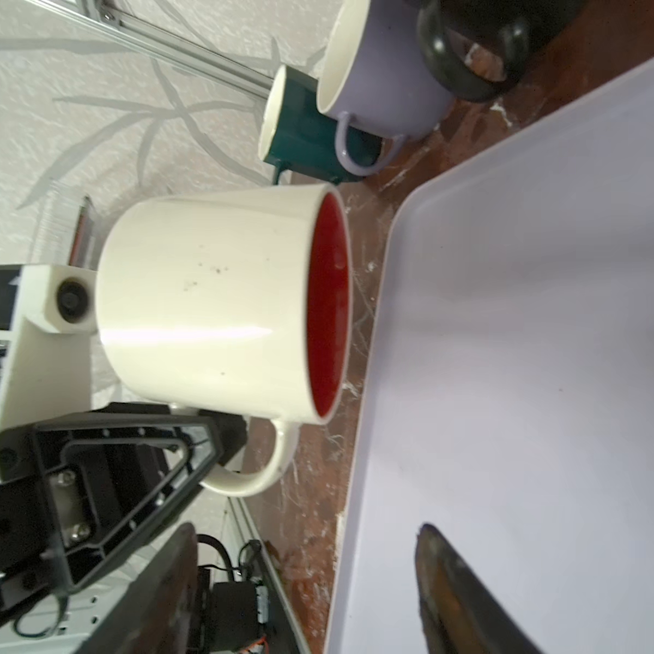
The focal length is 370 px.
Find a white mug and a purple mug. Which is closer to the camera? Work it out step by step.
White mug: at (225, 271), depth ~ 11.2 cm
Purple mug: at (381, 94), depth ~ 26.9 cm
Depths: 11.2 < 26.9
Answer: white mug
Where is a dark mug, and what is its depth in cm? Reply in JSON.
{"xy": [508, 25], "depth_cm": 20.1}
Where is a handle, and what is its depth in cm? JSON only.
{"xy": [447, 66], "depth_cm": 18.8}
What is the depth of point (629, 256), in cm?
15.0
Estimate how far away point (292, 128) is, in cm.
34.1
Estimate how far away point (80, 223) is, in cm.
57.8
